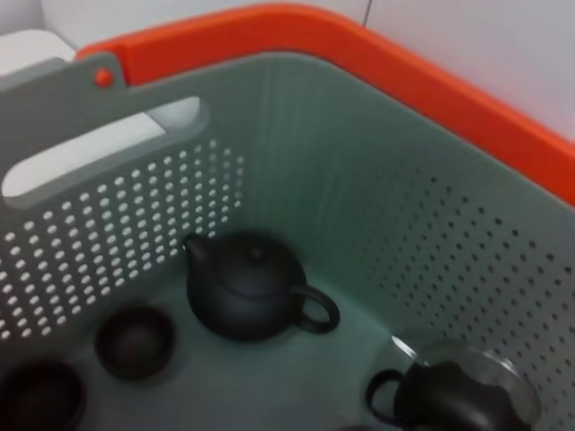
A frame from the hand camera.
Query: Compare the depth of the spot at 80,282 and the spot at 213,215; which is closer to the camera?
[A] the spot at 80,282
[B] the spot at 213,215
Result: A
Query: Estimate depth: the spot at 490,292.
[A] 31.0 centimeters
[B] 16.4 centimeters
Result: A
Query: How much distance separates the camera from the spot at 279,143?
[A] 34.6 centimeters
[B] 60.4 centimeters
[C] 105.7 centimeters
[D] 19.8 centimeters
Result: A
